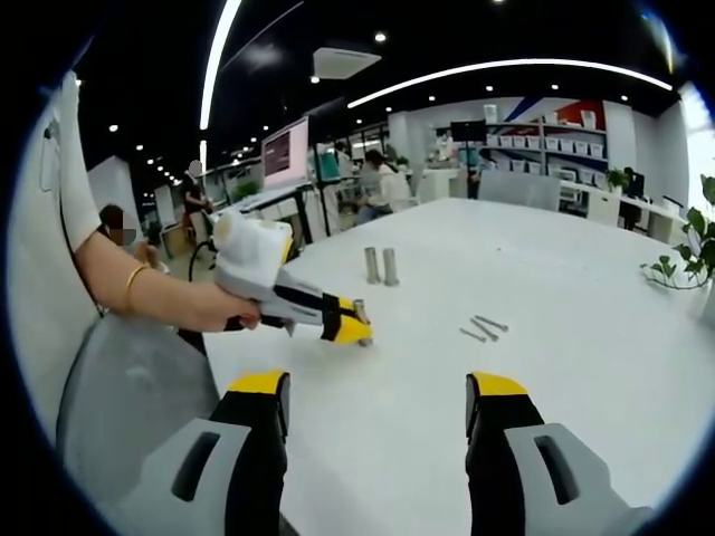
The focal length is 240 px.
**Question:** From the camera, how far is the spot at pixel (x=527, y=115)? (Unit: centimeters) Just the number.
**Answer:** 357.1

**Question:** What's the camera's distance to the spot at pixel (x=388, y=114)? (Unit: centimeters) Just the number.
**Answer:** 532.0

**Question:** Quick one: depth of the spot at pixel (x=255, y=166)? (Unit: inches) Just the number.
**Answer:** 178.6

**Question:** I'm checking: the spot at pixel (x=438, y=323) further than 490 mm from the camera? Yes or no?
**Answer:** no

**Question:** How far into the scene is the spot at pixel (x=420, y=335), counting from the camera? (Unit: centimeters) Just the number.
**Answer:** 29.0

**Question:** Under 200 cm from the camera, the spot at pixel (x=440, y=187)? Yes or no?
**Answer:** no

